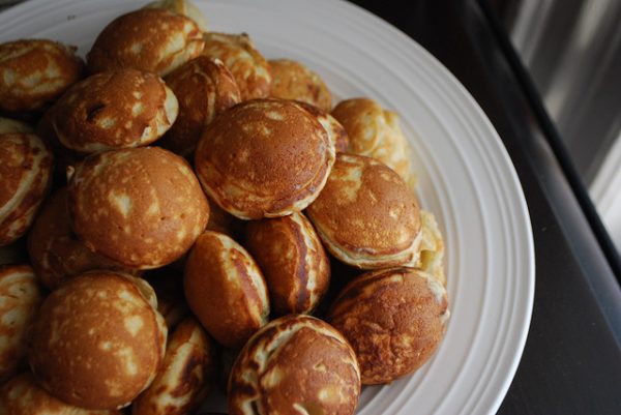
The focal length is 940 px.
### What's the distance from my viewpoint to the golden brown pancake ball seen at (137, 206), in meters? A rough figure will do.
around 0.30 m

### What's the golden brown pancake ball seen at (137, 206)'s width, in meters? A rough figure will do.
around 0.04 m

